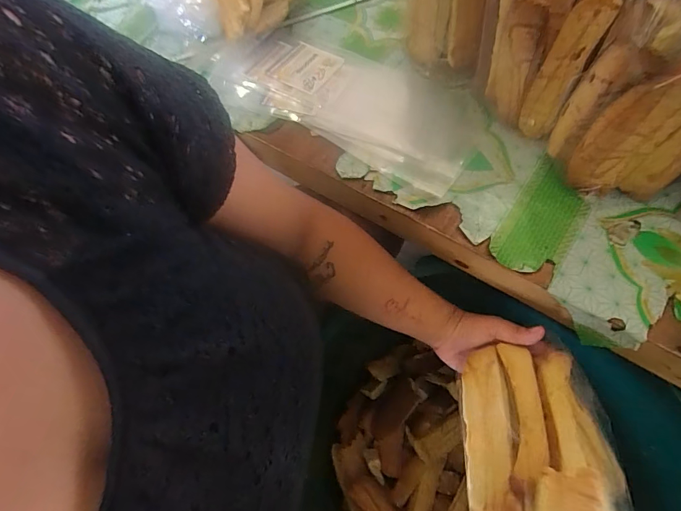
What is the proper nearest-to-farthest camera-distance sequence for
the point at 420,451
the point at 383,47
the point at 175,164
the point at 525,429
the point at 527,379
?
the point at 175,164, the point at 525,429, the point at 527,379, the point at 383,47, the point at 420,451

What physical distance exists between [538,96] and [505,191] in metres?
0.095

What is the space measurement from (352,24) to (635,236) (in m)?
0.426

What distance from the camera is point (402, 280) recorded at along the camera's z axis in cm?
41.5

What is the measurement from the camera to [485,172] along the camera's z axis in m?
0.428

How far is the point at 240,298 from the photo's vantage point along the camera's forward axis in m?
0.228

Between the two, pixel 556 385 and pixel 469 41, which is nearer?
pixel 556 385

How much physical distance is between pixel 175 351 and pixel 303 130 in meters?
0.342

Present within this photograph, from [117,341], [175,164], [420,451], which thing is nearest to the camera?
[117,341]

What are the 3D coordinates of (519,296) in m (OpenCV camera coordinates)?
(0.188, 0.042, 0.422)

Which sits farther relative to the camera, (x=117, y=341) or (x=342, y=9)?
(x=342, y=9)

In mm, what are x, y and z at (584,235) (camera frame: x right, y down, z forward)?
(233, -19, 381)

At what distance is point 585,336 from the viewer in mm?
387

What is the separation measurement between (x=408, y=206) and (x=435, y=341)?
0.146m

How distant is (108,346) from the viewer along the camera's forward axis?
17.7 centimetres

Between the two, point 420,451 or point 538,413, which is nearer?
point 538,413

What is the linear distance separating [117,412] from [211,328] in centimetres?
5.1

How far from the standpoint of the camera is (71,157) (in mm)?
173

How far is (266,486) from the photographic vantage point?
0.752 feet

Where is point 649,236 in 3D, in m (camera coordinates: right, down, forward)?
(0.293, -0.018, 0.374)

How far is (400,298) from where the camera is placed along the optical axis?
1.361ft

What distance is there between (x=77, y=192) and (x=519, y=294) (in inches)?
15.26

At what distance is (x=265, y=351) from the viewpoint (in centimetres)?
23.2
